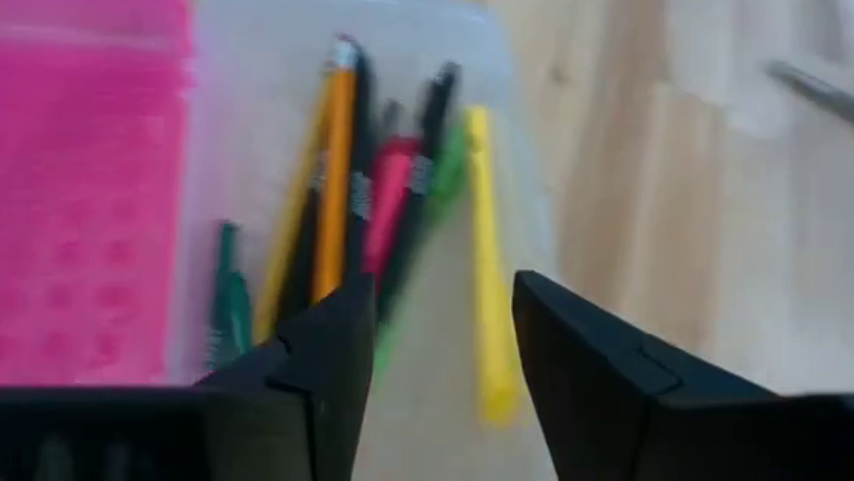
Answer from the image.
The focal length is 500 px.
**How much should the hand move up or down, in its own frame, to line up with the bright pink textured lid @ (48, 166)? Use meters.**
Up by 0.005 metres

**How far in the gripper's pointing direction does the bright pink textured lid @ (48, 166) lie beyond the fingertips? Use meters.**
Roughly 0.091 metres

